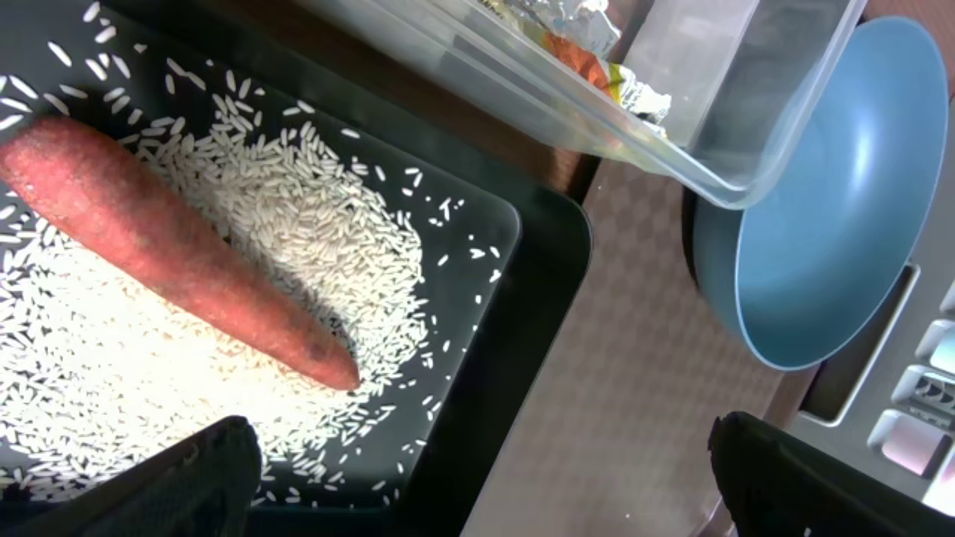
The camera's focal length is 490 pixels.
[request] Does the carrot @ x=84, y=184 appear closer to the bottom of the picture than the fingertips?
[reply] no
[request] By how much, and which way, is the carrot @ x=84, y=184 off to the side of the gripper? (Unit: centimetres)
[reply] left by 10.4 cm
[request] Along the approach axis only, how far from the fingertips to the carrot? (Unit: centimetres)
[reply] 5.2 cm
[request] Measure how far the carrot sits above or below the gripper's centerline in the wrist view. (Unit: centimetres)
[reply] up by 3.7 cm
